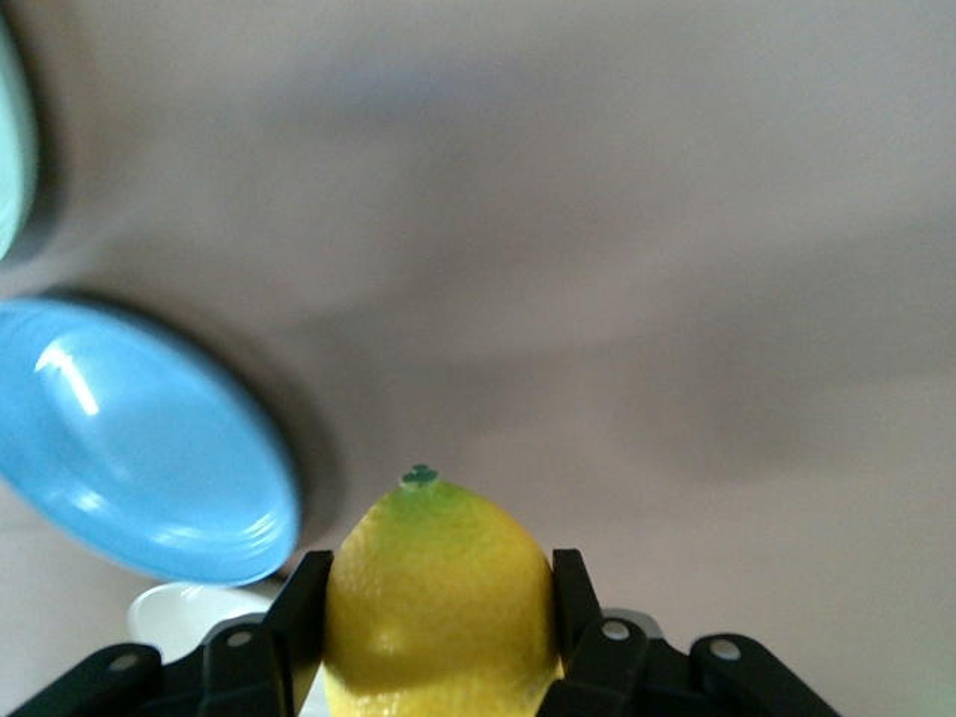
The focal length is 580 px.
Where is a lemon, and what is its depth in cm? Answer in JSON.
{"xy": [439, 604], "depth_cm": 12.2}
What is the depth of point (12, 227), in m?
0.233
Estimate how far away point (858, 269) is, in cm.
18.7
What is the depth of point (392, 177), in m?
0.206
